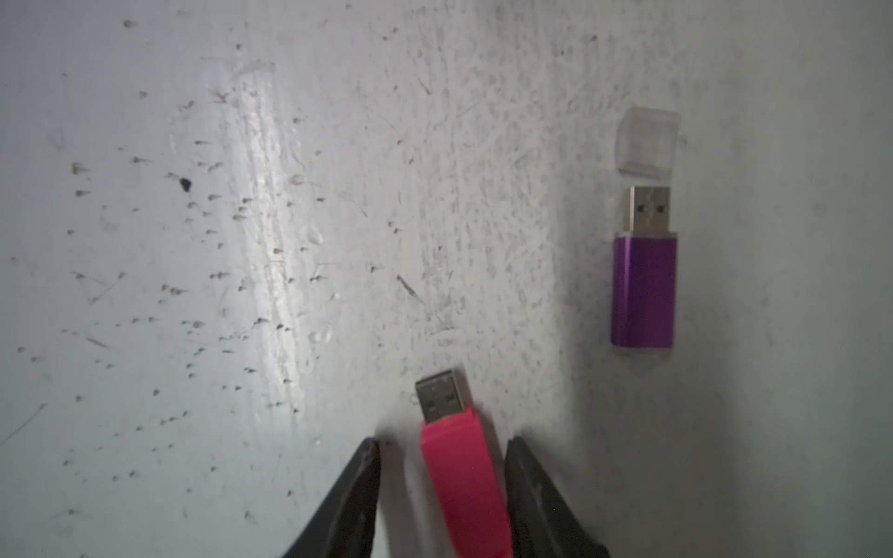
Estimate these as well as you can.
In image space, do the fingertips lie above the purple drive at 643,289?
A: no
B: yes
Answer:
A
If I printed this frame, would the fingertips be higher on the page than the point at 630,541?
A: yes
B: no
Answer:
A
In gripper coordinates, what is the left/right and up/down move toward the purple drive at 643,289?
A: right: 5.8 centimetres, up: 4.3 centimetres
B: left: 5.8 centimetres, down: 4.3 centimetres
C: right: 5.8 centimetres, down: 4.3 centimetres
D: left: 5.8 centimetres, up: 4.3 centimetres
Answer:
A
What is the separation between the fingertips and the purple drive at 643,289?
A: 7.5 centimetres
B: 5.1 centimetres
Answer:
A
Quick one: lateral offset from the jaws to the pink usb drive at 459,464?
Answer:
Right: 0.4 centimetres.
